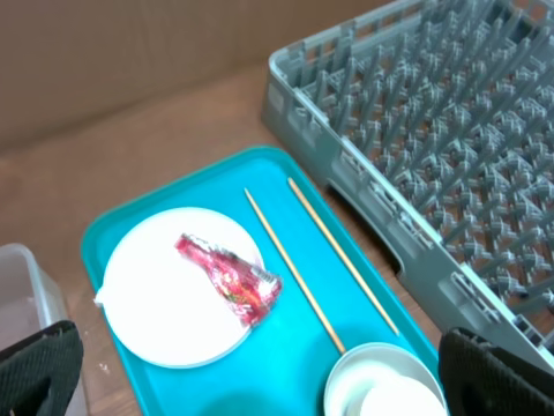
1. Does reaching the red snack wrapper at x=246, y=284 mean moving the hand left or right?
Left.
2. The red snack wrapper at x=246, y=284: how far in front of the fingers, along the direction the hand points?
Approx. 10.9 in.
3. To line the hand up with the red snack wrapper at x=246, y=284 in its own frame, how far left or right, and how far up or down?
Left 0.7 in; down 7.7 in.
